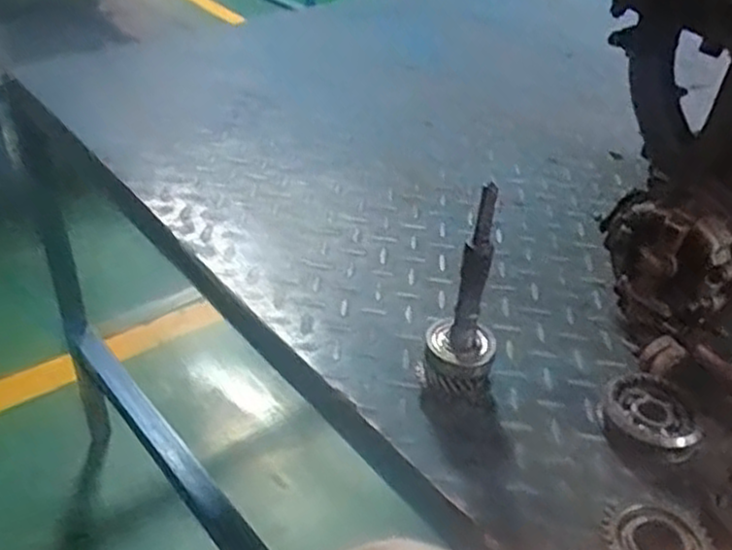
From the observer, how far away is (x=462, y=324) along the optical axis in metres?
0.565

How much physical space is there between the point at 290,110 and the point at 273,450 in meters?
0.829

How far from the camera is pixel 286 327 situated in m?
0.656

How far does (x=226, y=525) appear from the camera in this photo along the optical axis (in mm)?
1123

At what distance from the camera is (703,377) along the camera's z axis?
0.597 meters

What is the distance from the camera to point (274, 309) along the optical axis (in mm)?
675

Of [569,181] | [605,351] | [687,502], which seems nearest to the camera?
[687,502]

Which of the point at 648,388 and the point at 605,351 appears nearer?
the point at 648,388

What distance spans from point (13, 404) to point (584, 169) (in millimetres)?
1238

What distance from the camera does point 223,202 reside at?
83.9 cm

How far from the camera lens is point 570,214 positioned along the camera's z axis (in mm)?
833

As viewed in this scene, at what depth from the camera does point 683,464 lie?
21.32 inches

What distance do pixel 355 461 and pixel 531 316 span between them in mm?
994

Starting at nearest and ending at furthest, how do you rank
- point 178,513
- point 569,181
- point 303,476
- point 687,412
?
1. point 687,412
2. point 569,181
3. point 178,513
4. point 303,476

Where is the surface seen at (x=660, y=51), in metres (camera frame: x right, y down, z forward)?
(0.269, -0.204, 0.707)

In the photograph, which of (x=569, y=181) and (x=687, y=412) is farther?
(x=569, y=181)

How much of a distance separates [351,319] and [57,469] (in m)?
1.072

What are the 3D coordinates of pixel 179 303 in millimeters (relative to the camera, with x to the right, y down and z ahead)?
(-371, 57, 1537)

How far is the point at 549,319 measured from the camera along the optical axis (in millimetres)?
678

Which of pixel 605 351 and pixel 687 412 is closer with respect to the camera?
pixel 687 412

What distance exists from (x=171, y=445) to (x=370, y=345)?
60.1 centimetres

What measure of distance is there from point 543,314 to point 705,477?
0.650ft

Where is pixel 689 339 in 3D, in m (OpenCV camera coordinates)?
(0.260, 0.052, 0.623)
